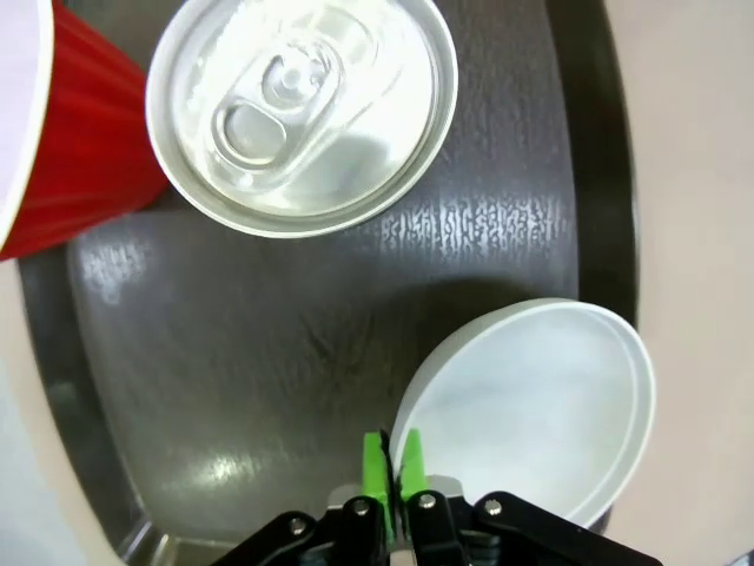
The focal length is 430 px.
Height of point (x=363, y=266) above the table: 0.0 in.
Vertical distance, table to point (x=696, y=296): 0.0 in.
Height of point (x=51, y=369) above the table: 0.9 in.
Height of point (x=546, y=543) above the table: 4.8 in.
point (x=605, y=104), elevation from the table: 0.8 in.
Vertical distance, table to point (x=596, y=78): 0.7 in.
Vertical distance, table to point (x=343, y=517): 3.9 in.
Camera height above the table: 7.2 in.
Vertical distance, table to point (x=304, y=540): 4.3 in.
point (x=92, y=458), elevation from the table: 0.7 in.
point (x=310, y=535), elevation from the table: 4.2 in.
